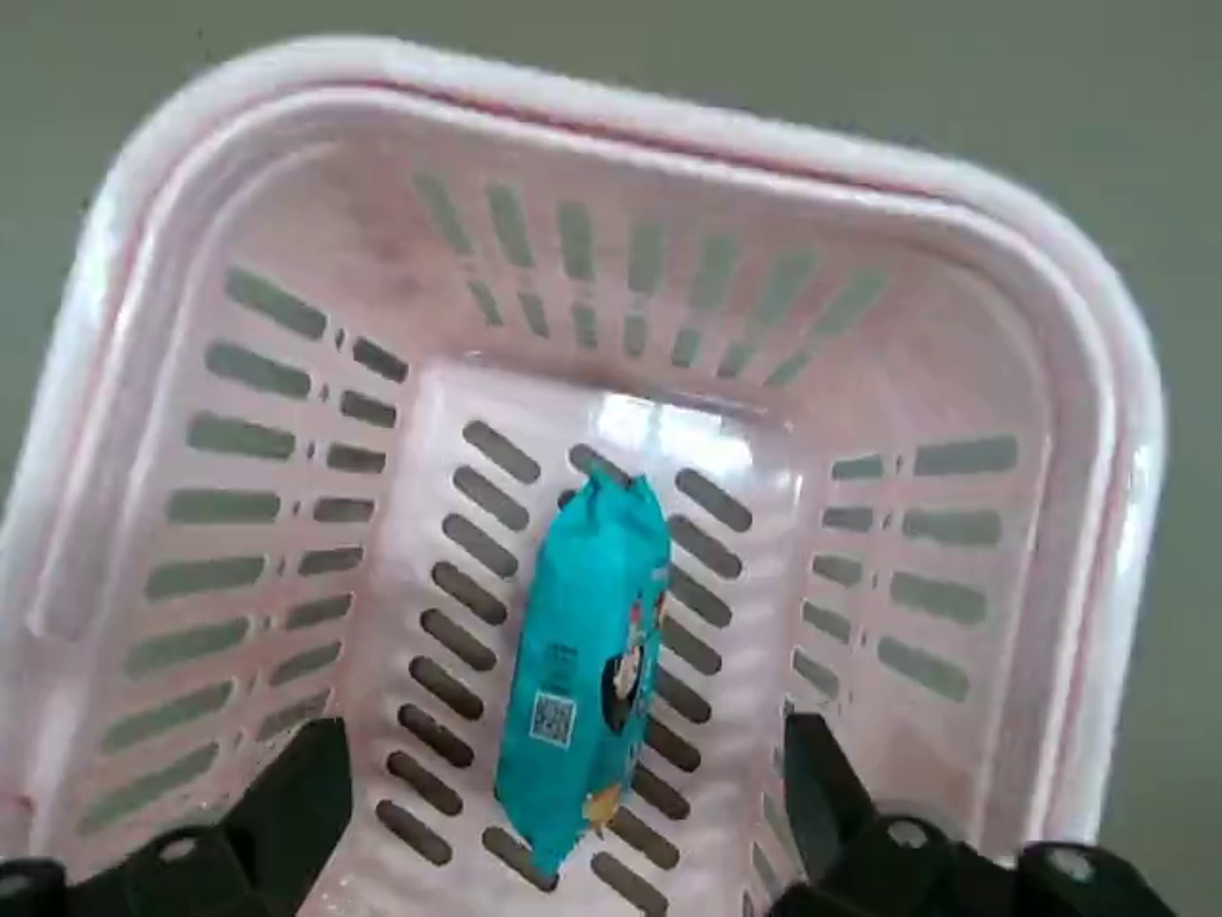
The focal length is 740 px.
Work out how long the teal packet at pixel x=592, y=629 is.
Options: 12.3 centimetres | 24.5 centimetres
12.3 centimetres

